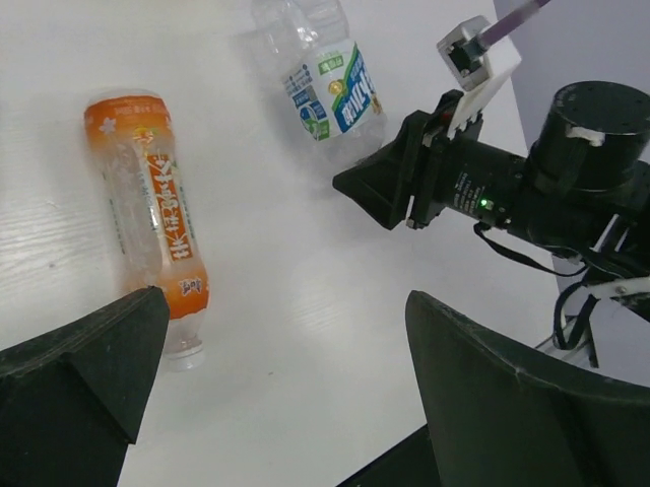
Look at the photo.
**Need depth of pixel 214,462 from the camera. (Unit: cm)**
Roughly 39.2cm.

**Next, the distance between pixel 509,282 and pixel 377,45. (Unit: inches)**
Just about 15.1in.

